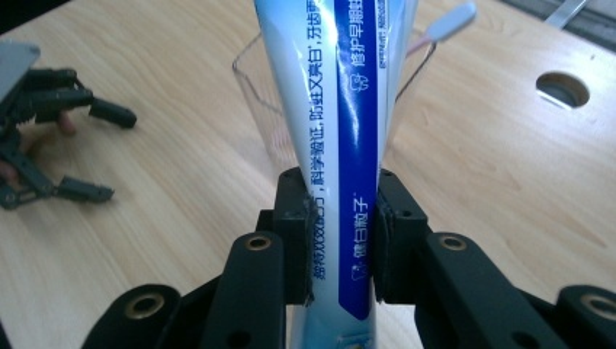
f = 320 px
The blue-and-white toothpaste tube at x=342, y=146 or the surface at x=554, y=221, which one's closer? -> the blue-and-white toothpaste tube at x=342, y=146
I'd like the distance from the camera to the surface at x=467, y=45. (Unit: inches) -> about 14.2 in
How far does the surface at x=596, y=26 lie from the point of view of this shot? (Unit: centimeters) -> about 119.2 cm
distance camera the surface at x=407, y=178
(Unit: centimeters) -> about 28.8 cm
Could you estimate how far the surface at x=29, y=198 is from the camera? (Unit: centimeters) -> about 25.0 cm
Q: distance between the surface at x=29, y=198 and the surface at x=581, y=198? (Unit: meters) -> about 0.459 m
